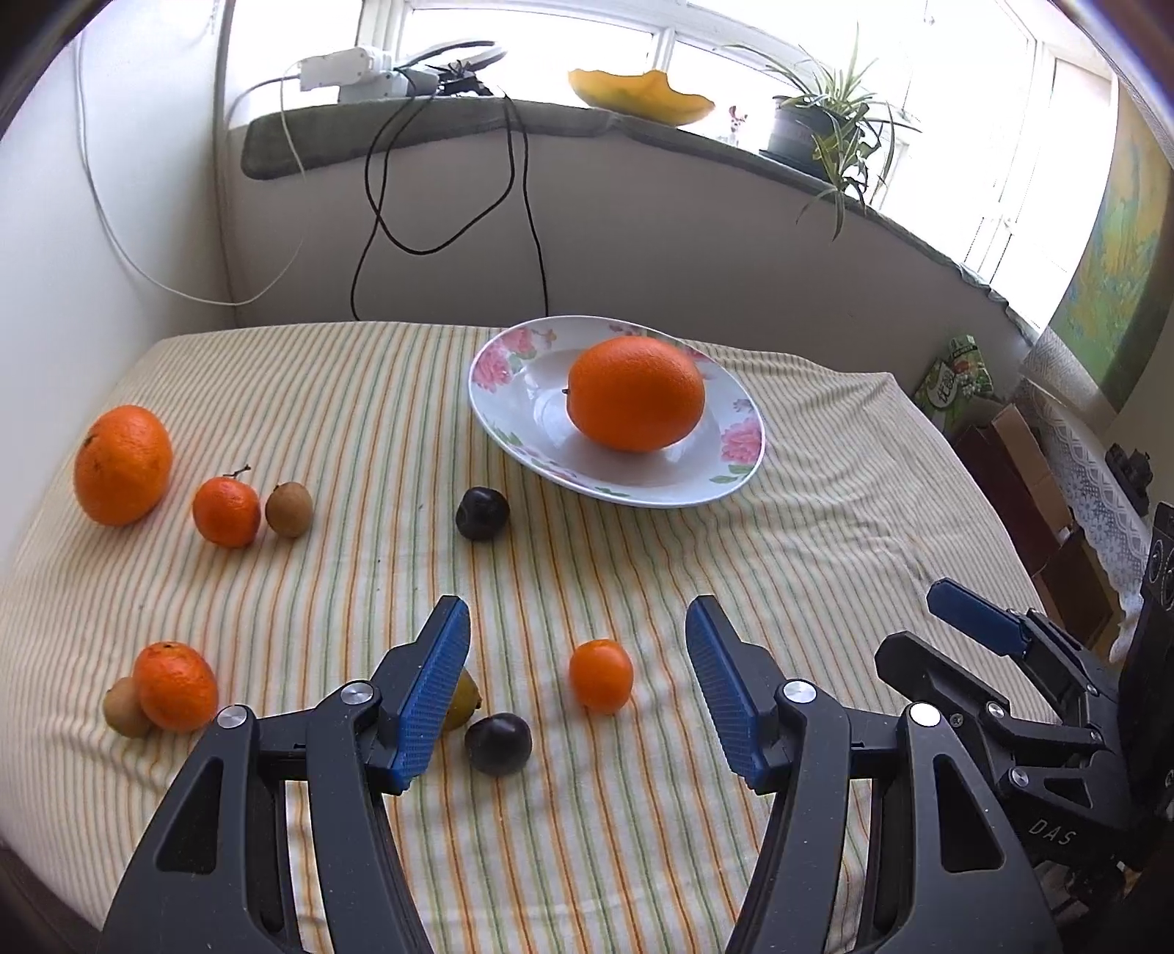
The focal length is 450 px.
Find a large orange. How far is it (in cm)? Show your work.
Pixel: (633, 392)
Endpoints: (567, 394), (704, 394)
Size in the image = 704 - 567 = 137 px
Actual size ≈ 7.4 cm
Depth = focal length · actual size / size in the image = 450 · 7.4 / 137 = 24.3 cm
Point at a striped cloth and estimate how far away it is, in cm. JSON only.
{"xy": [625, 836], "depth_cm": 12.8}
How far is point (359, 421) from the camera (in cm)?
24.9
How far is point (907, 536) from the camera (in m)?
0.27
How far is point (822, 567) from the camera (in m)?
0.23
